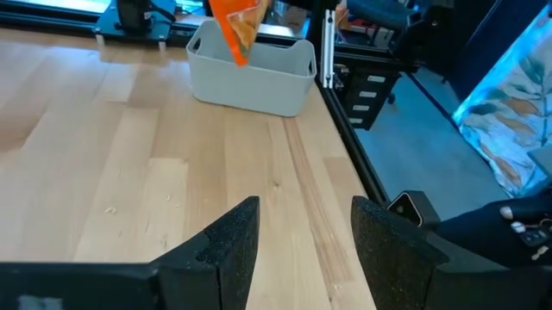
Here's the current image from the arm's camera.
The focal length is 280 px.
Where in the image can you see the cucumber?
I don't see any cucumber in this image.

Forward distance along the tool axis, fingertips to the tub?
0.323 m

